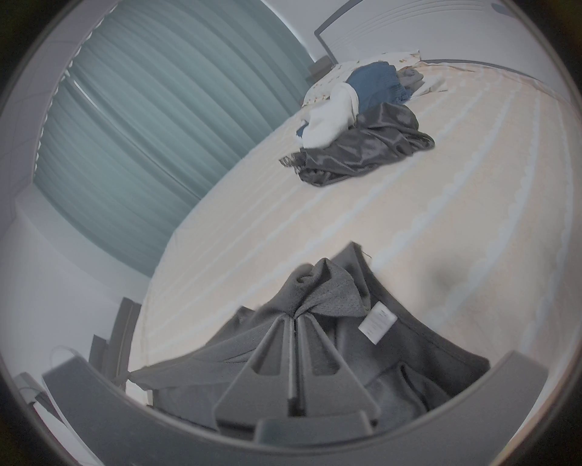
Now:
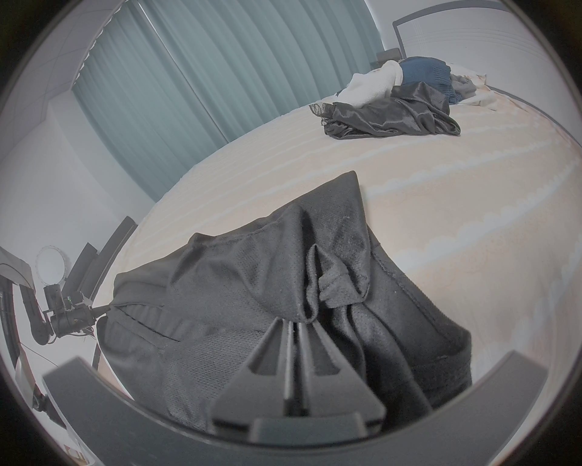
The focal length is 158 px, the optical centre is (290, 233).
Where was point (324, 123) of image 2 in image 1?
[297, 171]
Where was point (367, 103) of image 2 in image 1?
[334, 140]
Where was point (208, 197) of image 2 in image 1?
[211, 279]
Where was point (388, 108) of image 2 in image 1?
[359, 143]
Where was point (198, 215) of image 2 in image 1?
[210, 303]
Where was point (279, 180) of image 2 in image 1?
[283, 255]
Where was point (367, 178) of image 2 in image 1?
[372, 240]
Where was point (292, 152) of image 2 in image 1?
[278, 211]
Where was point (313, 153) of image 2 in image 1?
[303, 212]
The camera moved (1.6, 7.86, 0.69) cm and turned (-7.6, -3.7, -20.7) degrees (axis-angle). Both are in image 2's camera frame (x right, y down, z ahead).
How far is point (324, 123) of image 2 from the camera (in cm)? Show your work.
Same point in image 1: (297, 171)
Lens distortion: too large to triangulate
Depth ≈ 27.9 cm
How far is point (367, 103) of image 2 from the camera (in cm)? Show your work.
Same point in image 1: (334, 140)
Lens distortion: too large to triangulate
Depth ≈ 22.5 cm
